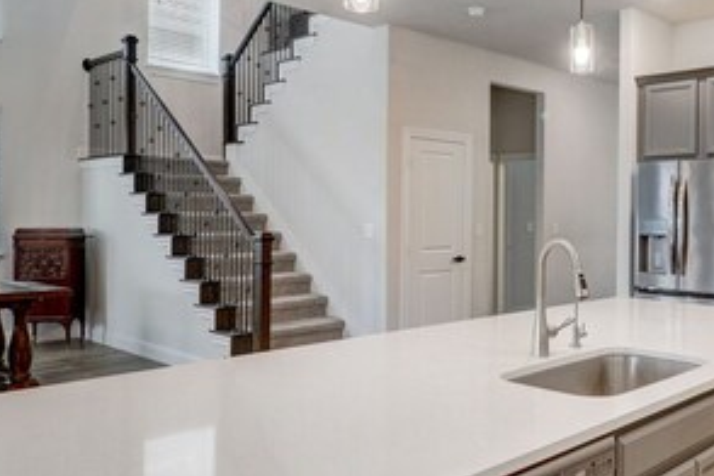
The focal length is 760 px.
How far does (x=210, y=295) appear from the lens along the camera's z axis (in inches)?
256

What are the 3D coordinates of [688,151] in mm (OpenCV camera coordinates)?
(2325, -607, 5008)

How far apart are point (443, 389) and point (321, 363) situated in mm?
481

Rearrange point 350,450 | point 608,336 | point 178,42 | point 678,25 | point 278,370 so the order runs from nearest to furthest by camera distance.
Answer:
point 350,450
point 278,370
point 608,336
point 678,25
point 178,42

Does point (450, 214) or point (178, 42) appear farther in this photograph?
point (178, 42)

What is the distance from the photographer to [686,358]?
2.32 m

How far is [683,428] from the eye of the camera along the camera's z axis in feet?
6.32

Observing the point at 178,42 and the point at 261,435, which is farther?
the point at 178,42

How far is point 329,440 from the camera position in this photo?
1589 mm

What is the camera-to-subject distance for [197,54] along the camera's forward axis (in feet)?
31.2

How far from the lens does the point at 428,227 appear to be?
6555 millimetres

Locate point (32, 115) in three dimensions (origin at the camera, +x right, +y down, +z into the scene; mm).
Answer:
(-3173, -1236, 8329)

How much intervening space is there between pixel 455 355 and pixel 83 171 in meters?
6.93

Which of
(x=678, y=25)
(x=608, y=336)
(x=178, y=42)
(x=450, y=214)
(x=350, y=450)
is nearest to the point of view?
(x=350, y=450)

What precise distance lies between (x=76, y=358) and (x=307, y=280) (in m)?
2.12

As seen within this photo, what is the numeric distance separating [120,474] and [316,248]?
5.60 meters

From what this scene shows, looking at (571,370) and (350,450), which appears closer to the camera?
(350,450)

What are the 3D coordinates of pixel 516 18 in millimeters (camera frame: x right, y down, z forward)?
(1263, -1728, 5831)

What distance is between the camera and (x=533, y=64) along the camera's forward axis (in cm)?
742

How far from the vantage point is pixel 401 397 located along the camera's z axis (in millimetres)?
1911

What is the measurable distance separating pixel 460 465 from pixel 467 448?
0.31 ft

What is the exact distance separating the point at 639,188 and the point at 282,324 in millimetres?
3141

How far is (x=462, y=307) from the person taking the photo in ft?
22.7
